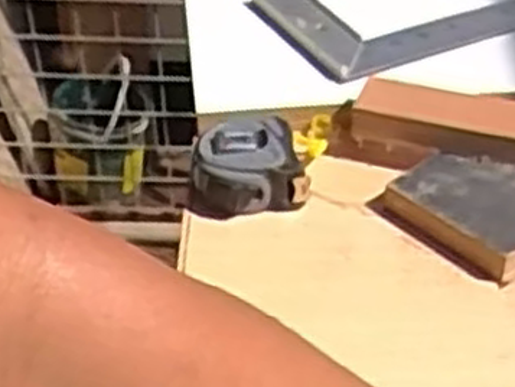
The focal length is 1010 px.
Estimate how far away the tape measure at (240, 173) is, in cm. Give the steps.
Edge pixels: (189, 169), (304, 169)
Physical size ≈ 7.4 cm
Size in pixels = 304 - 189 = 115 px
Distance = focal length · physical size / size in pixels = 1010 · 7.4 / 115 = 65.0 cm
